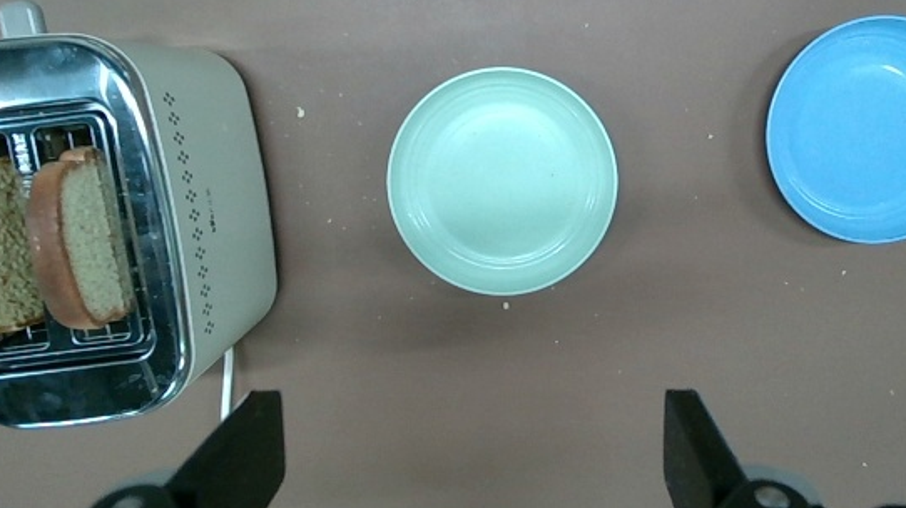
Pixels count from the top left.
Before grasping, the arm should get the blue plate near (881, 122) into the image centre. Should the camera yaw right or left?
right

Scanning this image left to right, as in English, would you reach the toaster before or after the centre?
before

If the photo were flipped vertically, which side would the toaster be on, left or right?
left

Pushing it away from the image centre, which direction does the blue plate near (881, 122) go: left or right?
right

